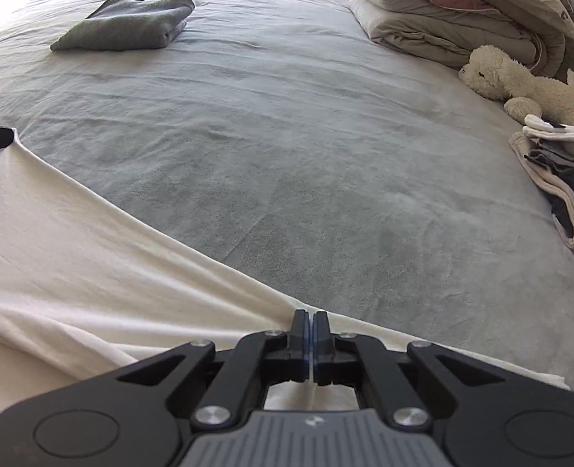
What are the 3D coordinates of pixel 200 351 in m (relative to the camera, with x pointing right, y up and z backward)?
(-0.023, -0.031, -0.084)

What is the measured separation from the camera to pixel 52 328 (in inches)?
4.69

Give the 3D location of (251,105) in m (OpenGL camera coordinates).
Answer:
(-0.038, 0.131, -0.330)

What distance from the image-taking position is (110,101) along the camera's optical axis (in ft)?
0.987

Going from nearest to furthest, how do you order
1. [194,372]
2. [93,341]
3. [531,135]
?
[194,372] < [93,341] < [531,135]

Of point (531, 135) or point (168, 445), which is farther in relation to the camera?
point (531, 135)

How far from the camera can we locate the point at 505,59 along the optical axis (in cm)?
48.1

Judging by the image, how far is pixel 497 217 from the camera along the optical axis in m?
0.272

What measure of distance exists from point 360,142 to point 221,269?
7.90 inches

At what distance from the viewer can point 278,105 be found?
0.339 m

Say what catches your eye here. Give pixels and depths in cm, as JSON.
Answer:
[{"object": "grey bed", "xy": [309, 126], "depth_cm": 31.6}, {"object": "white garment", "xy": [82, 262], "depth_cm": 16.9}]

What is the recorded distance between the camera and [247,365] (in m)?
0.079

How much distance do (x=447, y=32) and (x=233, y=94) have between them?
0.592 metres

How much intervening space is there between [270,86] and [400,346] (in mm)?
324

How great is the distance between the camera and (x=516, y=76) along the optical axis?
1.570 feet

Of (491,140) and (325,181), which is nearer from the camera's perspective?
(325,181)

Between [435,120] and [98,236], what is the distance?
0.407m

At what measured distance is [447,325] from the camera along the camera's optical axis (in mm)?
179
